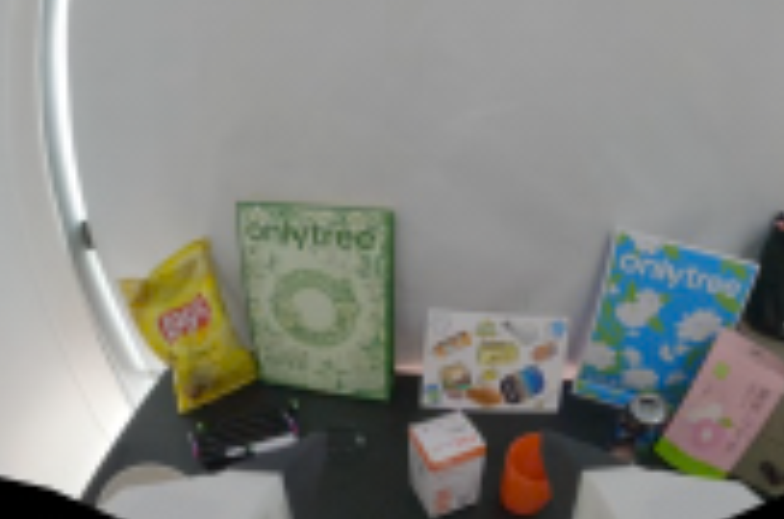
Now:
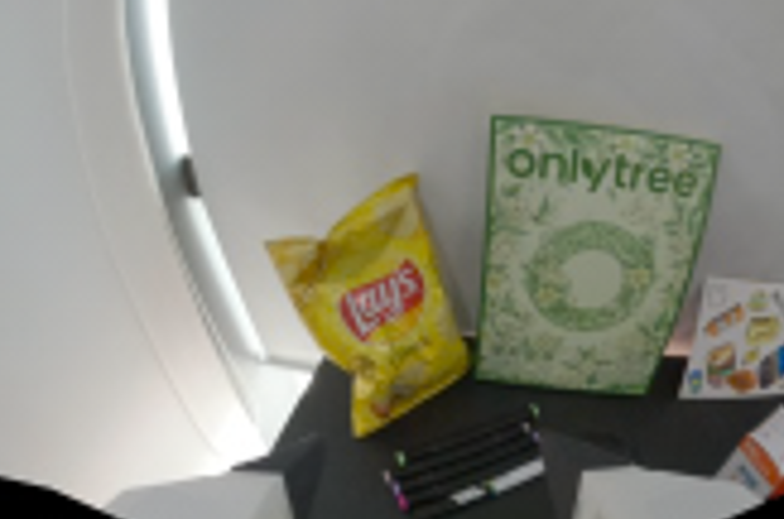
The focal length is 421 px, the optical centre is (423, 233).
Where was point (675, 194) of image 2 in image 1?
[359, 248]
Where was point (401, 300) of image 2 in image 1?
[196, 320]
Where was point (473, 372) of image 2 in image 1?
[259, 376]
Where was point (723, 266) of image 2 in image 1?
[440, 300]
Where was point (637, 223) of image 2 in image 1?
[335, 269]
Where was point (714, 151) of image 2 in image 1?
[387, 215]
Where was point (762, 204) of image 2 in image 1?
[456, 250]
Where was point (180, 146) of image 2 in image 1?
[80, 214]
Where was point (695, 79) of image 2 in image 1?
[368, 164]
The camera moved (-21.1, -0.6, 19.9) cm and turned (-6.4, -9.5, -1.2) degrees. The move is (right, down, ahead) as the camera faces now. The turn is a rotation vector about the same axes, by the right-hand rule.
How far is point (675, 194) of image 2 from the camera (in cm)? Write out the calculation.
In image 1: (359, 248)
Lens distortion: too large to triangulate
Depth by eye: about 31.7 cm
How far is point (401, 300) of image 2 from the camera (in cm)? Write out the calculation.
In image 1: (196, 320)
Lens distortion: too large to triangulate
Depth by eye: about 38.1 cm
